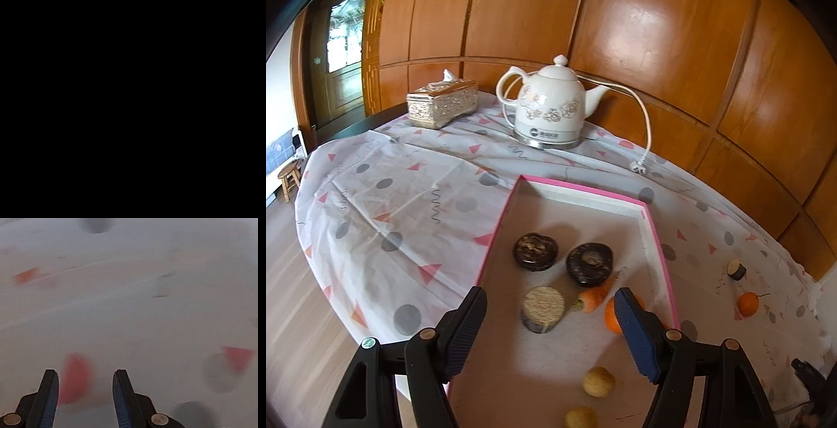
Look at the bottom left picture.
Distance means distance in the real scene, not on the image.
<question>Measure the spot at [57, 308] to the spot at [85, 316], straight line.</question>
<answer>around 0.9 inches</answer>
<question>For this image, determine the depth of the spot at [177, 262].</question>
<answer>around 8.2 inches</answer>
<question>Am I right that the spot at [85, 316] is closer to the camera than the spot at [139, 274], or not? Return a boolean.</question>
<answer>true</answer>
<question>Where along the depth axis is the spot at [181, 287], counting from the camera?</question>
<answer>around 7.5 inches</answer>
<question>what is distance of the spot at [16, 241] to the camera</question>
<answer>around 8.5 inches</answer>
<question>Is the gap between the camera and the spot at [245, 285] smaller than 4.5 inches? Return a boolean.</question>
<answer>false</answer>
